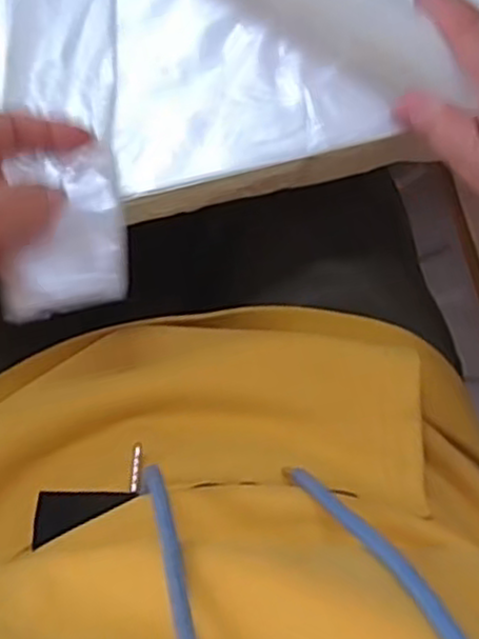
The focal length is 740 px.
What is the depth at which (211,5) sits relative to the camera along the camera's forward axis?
0.403 m

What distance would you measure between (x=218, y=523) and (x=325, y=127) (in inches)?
8.25

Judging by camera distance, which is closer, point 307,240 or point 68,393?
point 68,393

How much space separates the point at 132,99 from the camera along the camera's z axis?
38.9cm

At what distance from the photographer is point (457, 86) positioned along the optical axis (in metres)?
0.376

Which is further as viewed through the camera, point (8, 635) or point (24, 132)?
point (24, 132)

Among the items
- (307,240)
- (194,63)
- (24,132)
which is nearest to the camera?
(24,132)

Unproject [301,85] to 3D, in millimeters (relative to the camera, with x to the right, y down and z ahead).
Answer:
(34, -129, 401)

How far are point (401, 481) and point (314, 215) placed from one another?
195 mm

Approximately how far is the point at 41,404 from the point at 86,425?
30mm

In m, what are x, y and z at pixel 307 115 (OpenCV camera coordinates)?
(0.037, -0.111, 0.398)

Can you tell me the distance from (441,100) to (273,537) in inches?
8.96

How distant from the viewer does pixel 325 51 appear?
40.3cm

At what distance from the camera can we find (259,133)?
0.396 m

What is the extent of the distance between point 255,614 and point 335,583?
0.086 ft

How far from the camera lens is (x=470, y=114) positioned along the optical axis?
0.374 m

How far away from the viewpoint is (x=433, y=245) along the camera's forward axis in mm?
939

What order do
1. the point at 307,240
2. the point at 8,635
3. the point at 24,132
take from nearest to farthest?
1. the point at 8,635
2. the point at 24,132
3. the point at 307,240

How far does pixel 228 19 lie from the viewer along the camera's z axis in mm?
404

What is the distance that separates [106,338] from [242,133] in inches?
5.61

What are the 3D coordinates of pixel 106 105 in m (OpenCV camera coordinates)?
(-0.070, -0.113, 0.376)

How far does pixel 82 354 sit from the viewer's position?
0.427 m

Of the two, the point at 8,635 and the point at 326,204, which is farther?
the point at 326,204
